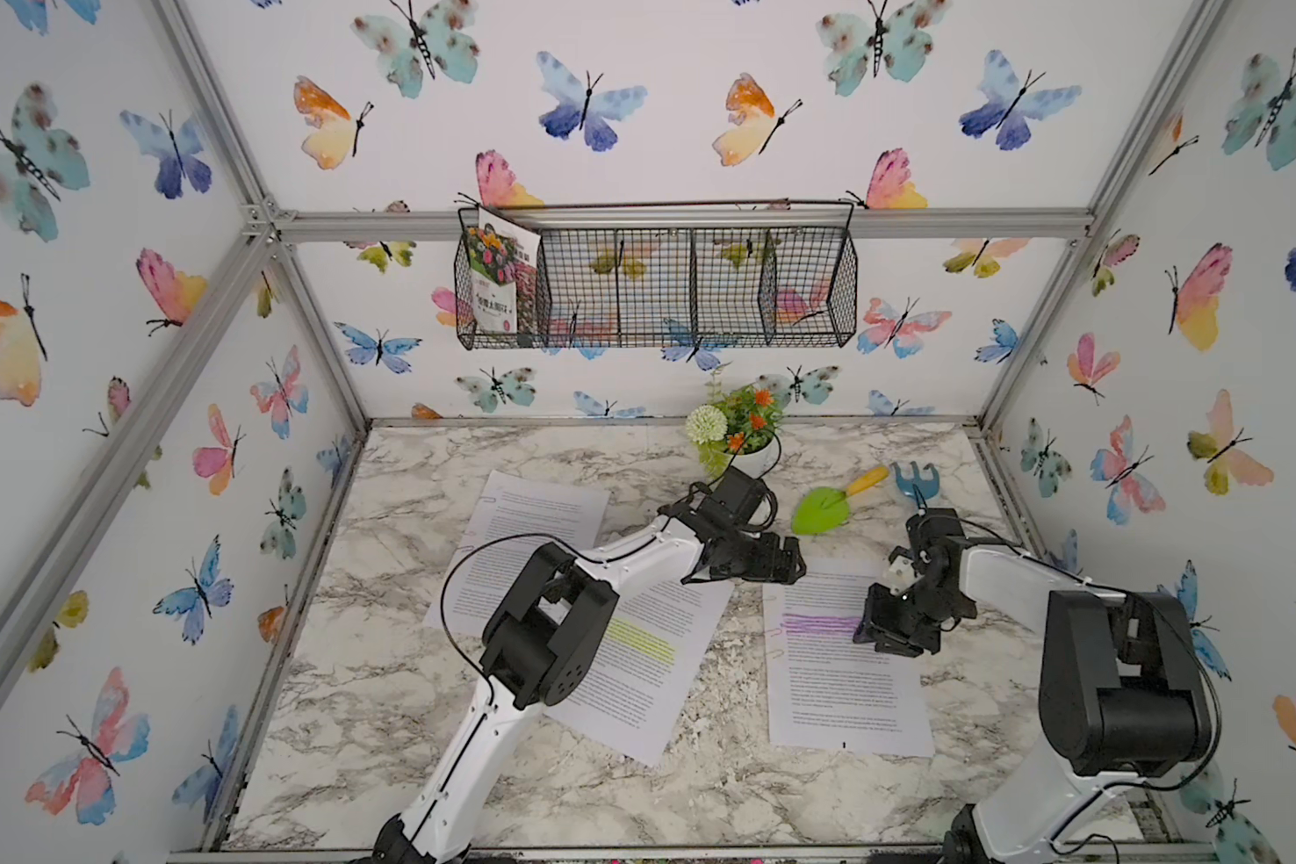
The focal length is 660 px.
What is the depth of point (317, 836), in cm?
79.9
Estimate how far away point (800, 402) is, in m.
1.253
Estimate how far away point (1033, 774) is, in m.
0.575
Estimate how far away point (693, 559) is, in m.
0.748
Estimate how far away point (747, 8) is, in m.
0.770
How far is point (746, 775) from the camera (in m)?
0.837
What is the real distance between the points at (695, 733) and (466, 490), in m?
0.558
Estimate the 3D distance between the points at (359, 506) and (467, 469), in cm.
18.7
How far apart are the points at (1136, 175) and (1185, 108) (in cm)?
8.4
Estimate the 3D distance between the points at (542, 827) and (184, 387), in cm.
66.3
